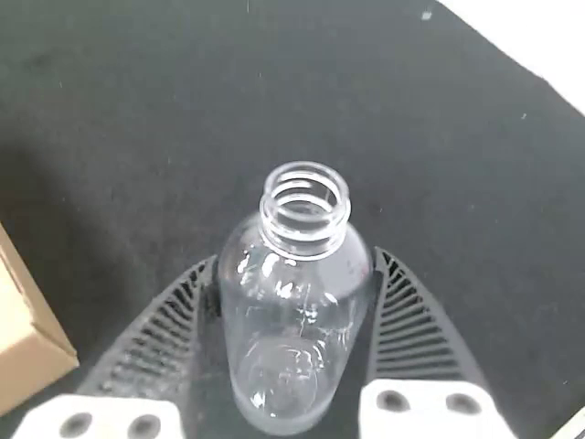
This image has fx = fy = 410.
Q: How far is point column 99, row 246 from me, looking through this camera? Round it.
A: About 20 centimeters
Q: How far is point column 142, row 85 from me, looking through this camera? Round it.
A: About 26 centimeters
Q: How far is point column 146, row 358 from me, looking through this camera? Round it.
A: About 9 centimeters
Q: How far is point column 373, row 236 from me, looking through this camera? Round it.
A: About 22 centimeters
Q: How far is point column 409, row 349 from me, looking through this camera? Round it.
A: About 9 centimeters
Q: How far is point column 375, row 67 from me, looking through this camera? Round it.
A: About 30 centimeters
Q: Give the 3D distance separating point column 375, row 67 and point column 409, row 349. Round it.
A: About 24 centimeters
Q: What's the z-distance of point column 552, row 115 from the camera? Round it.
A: About 29 centimeters
